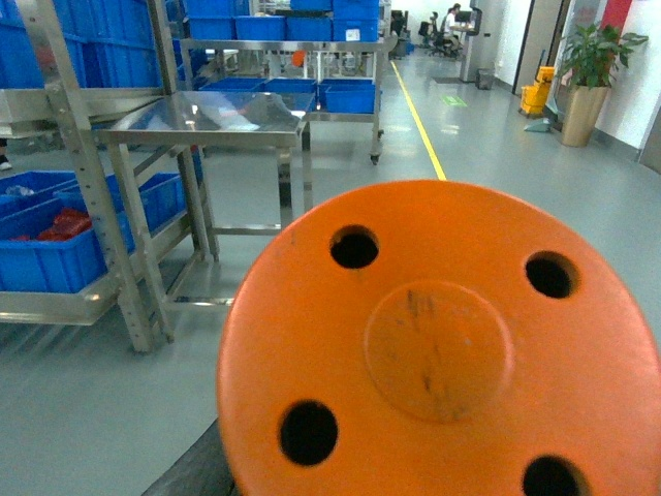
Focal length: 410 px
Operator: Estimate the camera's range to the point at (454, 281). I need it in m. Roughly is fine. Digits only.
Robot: 0.08
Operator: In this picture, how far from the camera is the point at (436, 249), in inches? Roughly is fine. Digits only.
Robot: 3
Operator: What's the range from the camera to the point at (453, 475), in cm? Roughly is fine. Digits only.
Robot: 6
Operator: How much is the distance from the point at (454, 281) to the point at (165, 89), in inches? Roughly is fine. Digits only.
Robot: 71
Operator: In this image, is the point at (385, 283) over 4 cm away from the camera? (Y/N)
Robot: Y.
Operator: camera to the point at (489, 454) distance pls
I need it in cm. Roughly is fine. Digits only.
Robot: 6
